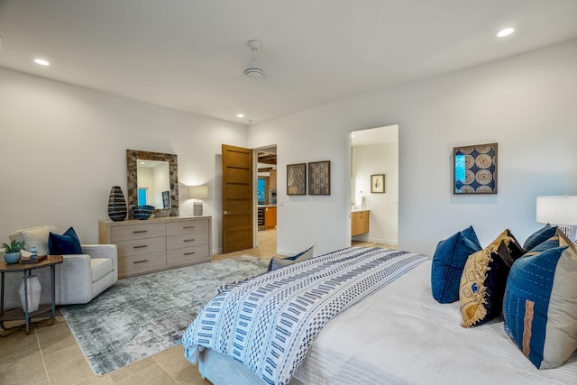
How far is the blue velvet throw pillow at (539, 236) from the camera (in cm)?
142.1
